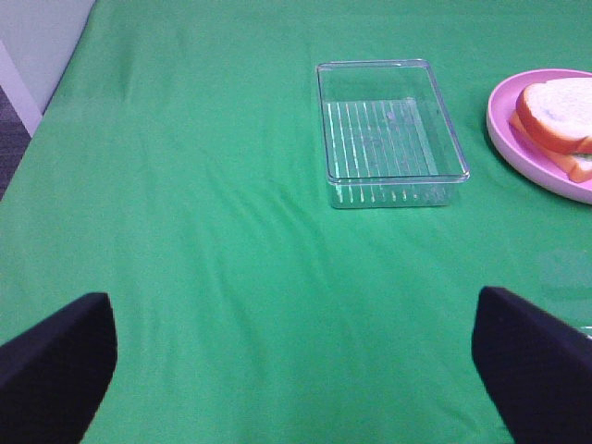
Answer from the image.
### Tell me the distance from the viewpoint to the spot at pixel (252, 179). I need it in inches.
About 19.4 in from the camera.

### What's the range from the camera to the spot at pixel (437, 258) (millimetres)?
I'd estimate 427 mm.

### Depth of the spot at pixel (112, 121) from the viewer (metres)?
Its depth is about 0.553 m.

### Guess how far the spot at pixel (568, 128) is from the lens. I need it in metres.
0.472 m or so.

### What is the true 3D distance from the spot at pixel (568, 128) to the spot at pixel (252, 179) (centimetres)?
They're about 33.1 cm apart.

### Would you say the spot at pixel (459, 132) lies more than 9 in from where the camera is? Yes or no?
yes

